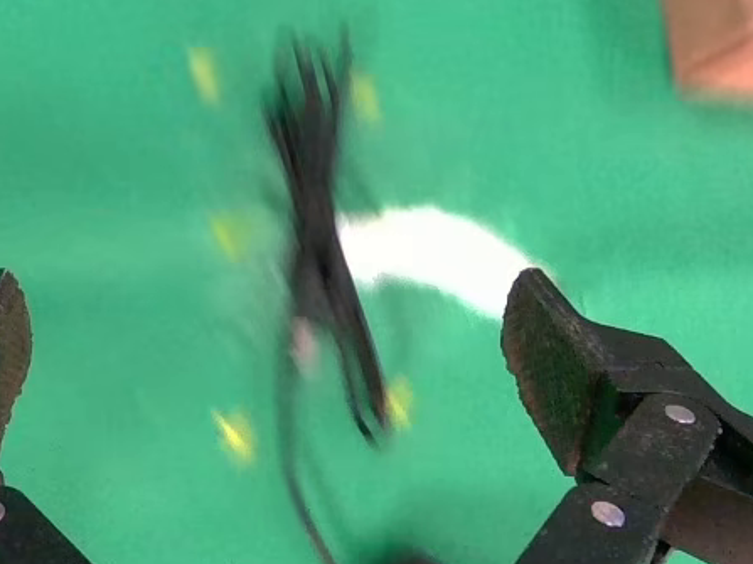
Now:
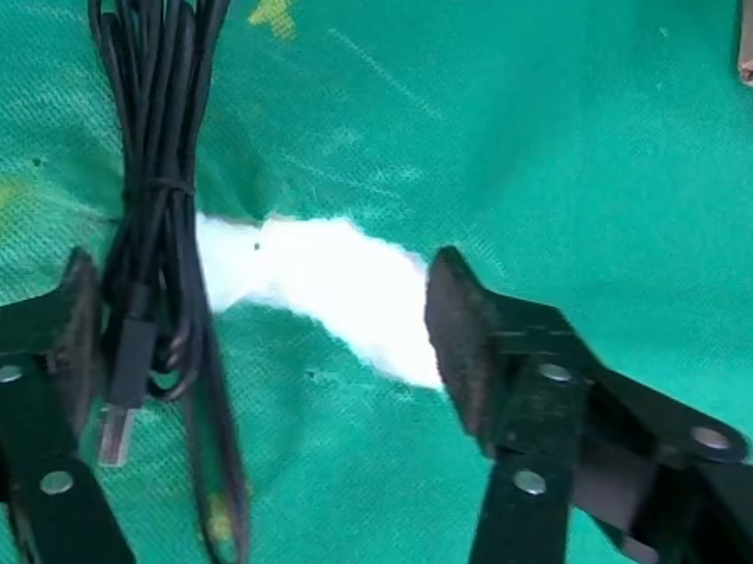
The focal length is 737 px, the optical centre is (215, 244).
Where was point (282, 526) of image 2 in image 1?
[426, 400]
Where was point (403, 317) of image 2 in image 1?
[478, 261]
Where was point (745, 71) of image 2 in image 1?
[679, 74]
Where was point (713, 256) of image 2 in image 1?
[684, 199]
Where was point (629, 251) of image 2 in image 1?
[622, 202]
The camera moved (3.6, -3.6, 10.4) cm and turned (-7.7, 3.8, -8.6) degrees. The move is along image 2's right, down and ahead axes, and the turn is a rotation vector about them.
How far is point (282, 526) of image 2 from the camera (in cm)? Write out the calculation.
Same point in image 1: (426, 400)
Lens distortion: small
With the camera's turn undone = (426, 400) rotated by (7.7, -3.8, 8.6) degrees = (353, 322)
Shift in y = 322 - 526 = -204 px
Pixels from centre = 322 - 244 = 78 px
Depth = (focal length * move down - pixels from centre * move ahead) / shift = (737 * (-3.6) - 78 * 10.4) / (-204) = (-2653.2 - 811.2) / (-204) = -3464.4 / (-204) = 17.0 cm
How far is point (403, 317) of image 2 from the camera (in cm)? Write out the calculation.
Same point in image 1: (478, 261)
Lens distortion: small
With the camera's turn undone = (478, 261) rotated by (7.7, -3.8, 8.6) degrees = (427, 198)
Shift in y = 198 - 317 = -119 px
Pixels from centre = 198 - 244 = -46 px
Depth = (focal length * move down - pixels from centre * move ahead) / shift = (737 * (-3.6) - (-46) * 10.4) / (-119) = (-2653.2 - (-478.4)) / (-119) = -2174.8 / (-119) = 18.3 cm
